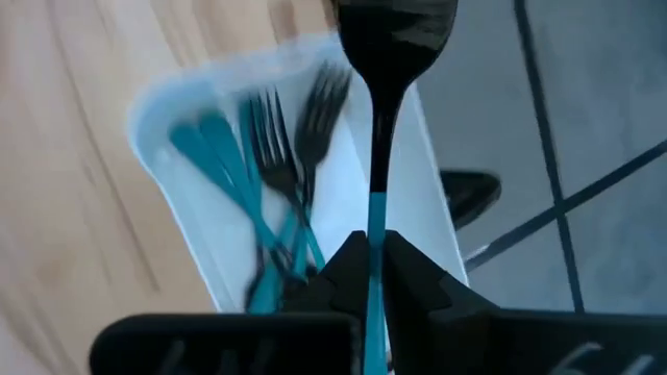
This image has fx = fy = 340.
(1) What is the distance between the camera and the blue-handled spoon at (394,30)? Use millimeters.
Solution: roughly 86 mm
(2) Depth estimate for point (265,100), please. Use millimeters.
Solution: roughly 232 mm
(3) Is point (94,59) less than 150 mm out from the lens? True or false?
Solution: false
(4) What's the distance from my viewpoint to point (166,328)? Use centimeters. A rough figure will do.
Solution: roughly 4 cm
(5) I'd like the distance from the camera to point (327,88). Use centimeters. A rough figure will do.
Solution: roughly 23 cm
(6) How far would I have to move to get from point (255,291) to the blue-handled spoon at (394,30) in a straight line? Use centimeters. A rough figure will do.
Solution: roughly 20 cm
